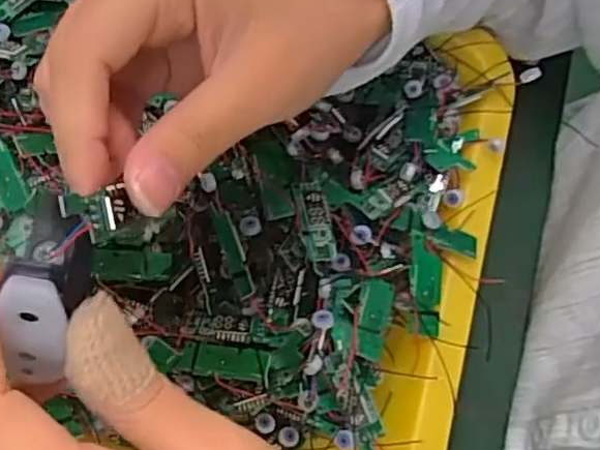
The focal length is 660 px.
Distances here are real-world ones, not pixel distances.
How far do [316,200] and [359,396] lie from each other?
3.09 inches

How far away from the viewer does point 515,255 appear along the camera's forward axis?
354mm

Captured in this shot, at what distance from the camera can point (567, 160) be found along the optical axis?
1.158ft

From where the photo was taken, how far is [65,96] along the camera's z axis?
0.485ft

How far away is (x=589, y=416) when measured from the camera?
290 mm

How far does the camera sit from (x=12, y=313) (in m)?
0.14

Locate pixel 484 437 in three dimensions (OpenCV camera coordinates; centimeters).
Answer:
(7.5, 9.3, 31.5)

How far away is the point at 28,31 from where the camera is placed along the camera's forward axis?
0.992ft

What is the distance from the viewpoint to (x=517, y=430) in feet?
1.10

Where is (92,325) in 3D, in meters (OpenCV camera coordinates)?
(-0.047, 0.023, 0.140)

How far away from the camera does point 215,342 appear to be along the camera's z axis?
0.27 meters

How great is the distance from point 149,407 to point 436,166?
0.20 m

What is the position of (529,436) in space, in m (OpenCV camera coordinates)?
(0.096, 0.095, 0.330)

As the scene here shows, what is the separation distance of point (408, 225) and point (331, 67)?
119mm

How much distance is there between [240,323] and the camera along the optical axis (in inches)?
10.57
